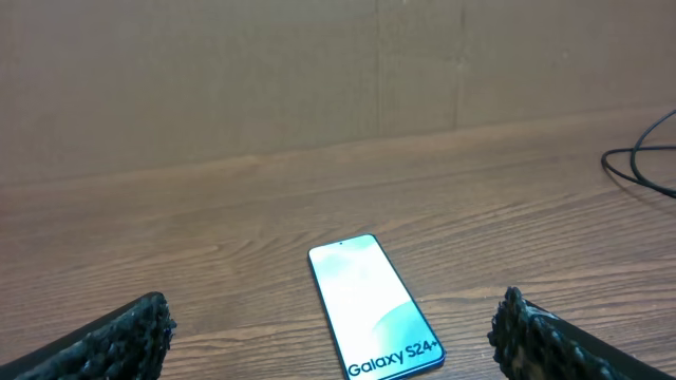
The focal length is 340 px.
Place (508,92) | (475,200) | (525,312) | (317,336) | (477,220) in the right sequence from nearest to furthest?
(525,312), (317,336), (477,220), (475,200), (508,92)

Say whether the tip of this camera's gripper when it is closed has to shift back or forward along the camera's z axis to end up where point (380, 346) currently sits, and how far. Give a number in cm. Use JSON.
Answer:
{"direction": "forward", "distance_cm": 16.3}

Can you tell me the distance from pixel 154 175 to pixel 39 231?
165 mm

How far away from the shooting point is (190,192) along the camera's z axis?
19.79 inches

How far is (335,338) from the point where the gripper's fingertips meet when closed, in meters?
0.193

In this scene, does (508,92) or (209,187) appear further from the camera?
(508,92)

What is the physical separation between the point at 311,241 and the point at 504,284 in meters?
0.199

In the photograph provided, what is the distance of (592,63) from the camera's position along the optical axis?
0.611 metres

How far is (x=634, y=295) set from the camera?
11.34 inches

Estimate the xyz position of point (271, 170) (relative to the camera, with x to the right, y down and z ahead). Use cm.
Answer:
(-10.6, -3.2, 54.2)

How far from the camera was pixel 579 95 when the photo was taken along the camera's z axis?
637mm

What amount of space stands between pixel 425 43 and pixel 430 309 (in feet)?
1.419

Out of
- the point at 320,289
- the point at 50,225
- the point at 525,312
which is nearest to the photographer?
the point at 525,312

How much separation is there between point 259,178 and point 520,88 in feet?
1.593

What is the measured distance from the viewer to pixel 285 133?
0.586m

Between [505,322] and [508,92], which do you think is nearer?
[505,322]

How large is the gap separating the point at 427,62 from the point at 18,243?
0.633 m

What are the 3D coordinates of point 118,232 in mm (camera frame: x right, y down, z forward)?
(-279, 53, 431)

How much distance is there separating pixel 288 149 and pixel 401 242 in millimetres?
305

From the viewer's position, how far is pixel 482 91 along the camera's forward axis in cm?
60.5

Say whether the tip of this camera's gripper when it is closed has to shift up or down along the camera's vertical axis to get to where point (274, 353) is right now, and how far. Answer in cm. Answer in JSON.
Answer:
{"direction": "down", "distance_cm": 9.5}

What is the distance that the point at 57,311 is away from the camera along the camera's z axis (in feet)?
1.067

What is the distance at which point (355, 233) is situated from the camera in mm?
391

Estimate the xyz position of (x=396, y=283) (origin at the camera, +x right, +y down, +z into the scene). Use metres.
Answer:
(0.052, 0.083, 0.309)

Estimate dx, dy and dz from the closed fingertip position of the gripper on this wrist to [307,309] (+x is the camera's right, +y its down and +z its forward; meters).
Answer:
(-0.027, 0.072, 0.209)

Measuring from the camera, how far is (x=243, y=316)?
304 mm

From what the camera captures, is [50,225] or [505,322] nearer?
[505,322]
